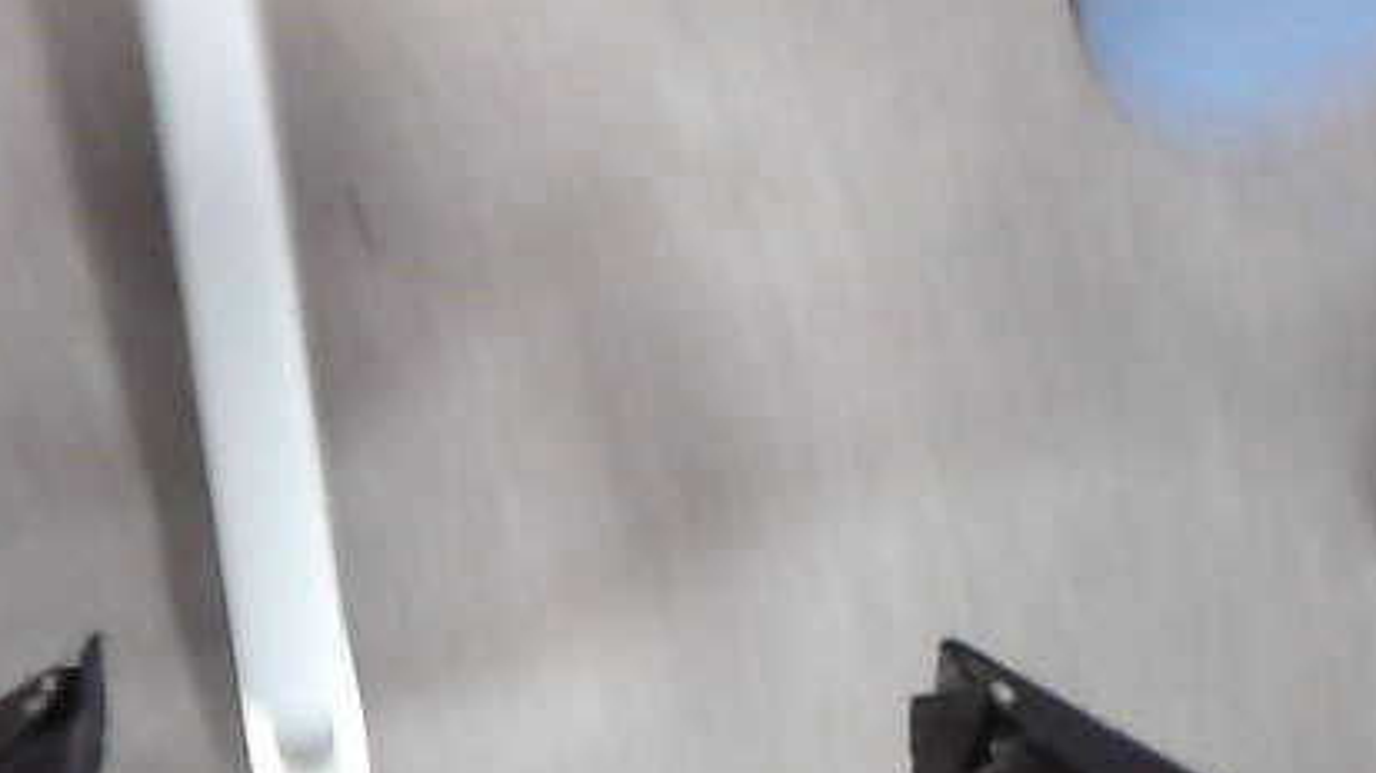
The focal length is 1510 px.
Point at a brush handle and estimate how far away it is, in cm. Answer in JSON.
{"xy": [201, 4], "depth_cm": 26.7}
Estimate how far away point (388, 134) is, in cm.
29.3
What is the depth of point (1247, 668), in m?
0.289
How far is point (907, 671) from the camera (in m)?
0.279
